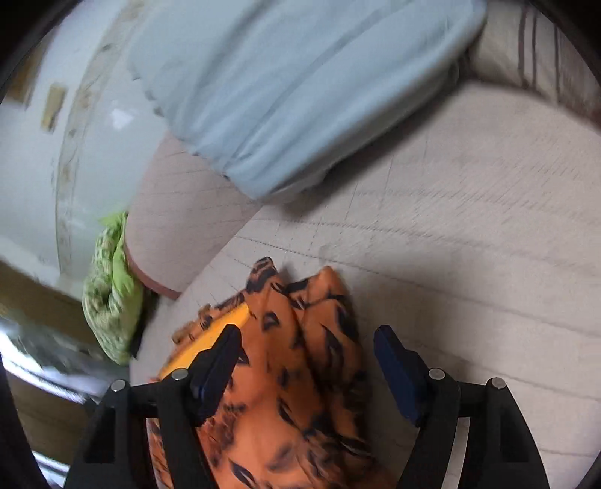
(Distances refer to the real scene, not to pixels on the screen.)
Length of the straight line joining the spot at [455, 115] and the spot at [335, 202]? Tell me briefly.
I'd say 7.0 inches.
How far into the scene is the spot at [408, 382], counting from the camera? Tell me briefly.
I'd estimate 2.8 inches.
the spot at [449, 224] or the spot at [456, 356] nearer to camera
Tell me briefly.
That would be the spot at [456, 356].
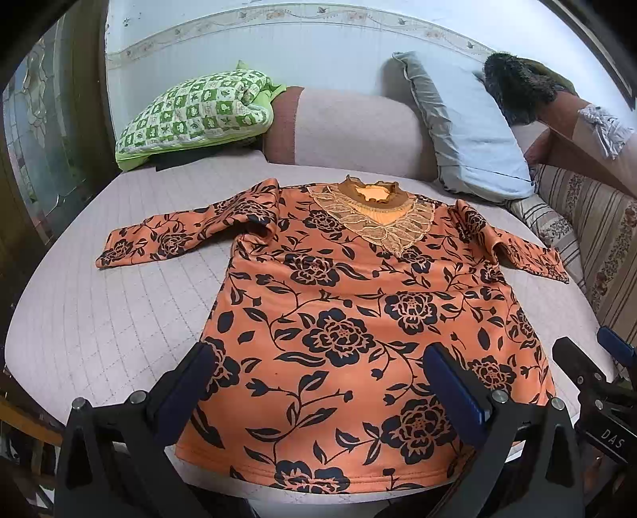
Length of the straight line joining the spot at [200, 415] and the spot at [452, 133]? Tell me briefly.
I'd say 30.7 inches.
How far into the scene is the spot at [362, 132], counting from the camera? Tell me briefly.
I'd estimate 24.1 inches.
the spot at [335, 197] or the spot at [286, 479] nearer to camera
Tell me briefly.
That would be the spot at [286, 479].
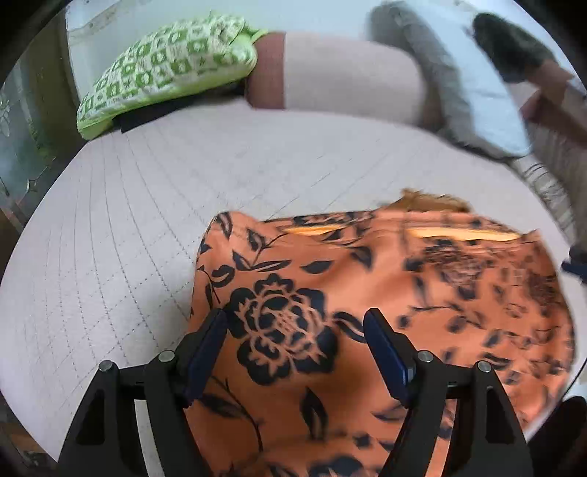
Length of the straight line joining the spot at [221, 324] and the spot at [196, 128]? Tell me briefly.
I'd say 17.4 inches.
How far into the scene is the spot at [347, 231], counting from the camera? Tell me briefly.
I'd estimate 7.2 inches.
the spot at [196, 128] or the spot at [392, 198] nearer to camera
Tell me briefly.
That would be the spot at [392, 198].
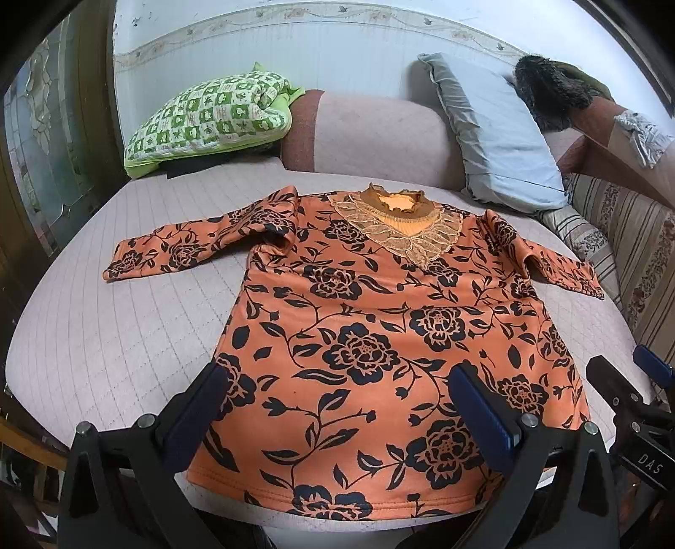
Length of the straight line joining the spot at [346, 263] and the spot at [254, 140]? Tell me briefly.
I'd say 17.4 inches.
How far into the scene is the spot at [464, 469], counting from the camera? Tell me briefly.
I'd estimate 7.3 inches.
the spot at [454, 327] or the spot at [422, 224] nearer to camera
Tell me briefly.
That would be the spot at [454, 327].
